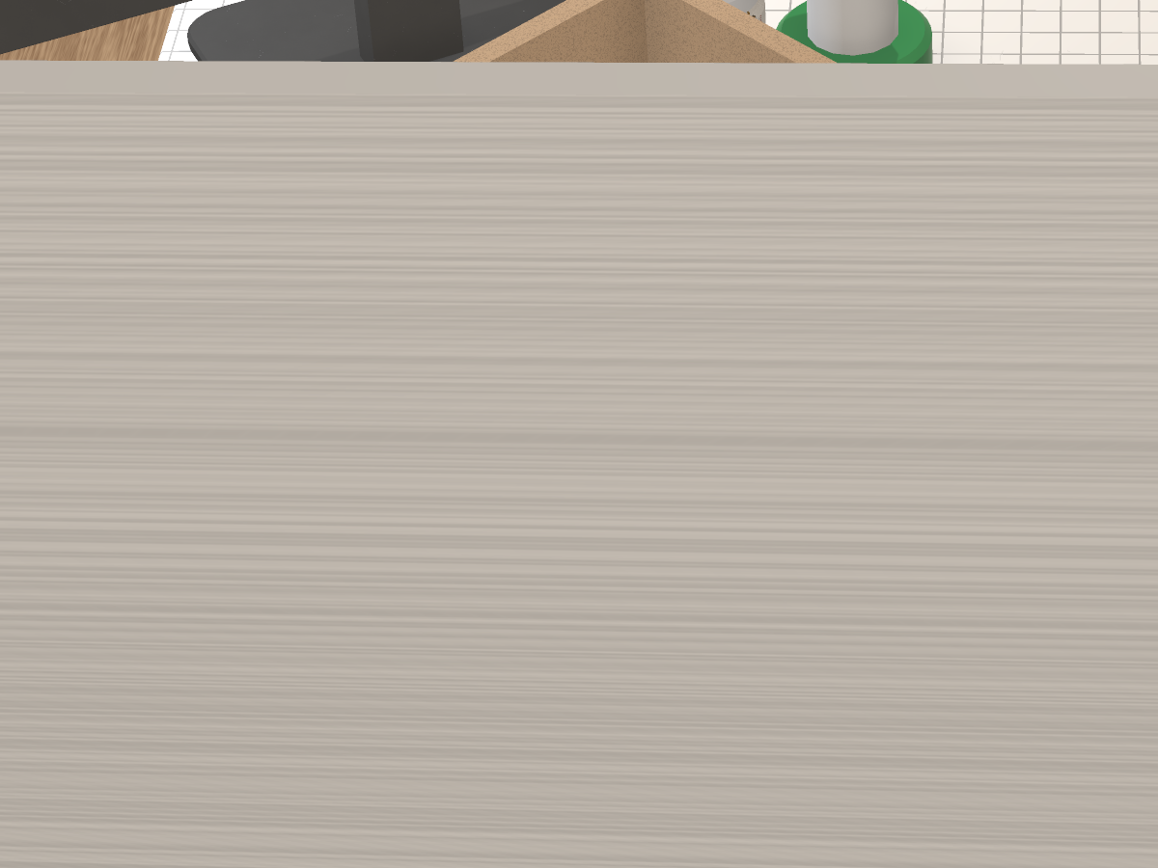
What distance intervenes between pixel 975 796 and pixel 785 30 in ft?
2.740

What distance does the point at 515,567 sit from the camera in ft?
5.273

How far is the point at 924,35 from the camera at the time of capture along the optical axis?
7.859ft

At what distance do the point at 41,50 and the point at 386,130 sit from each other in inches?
89.38

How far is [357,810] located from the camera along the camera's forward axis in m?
1.697

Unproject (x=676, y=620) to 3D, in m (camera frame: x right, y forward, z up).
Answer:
(0.037, 1.617, -0.071)

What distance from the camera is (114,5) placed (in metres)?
2.371

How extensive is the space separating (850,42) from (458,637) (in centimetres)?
82.7

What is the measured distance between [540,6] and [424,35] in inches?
3.41

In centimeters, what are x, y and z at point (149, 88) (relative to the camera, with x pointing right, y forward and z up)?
(-15.1, 148.6, 12.1)

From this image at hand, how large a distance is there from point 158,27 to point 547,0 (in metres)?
1.286

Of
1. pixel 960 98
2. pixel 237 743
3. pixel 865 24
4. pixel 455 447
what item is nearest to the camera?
pixel 960 98

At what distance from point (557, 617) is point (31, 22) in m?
0.846

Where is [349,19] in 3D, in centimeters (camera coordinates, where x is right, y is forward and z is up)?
(-13.5, 248.8, 24.3)

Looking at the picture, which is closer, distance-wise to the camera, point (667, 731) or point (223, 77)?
point (223, 77)

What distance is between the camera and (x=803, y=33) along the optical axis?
7.886 ft

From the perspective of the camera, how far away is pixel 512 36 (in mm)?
2083

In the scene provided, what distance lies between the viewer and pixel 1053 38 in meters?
2.447

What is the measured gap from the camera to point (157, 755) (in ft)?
5.537

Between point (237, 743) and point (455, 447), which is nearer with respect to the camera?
point (455, 447)

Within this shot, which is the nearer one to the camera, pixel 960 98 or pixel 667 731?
pixel 960 98

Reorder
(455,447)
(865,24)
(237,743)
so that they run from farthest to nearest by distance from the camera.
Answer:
1. (865,24)
2. (237,743)
3. (455,447)

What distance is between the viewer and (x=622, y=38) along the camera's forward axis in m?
2.127
